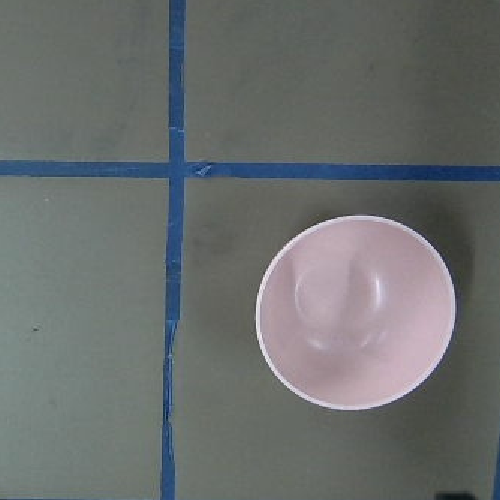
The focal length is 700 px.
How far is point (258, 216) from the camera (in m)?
0.457
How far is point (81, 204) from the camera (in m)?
0.453
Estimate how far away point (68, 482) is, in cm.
48.7
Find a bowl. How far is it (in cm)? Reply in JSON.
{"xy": [358, 298], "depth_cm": 46.5}
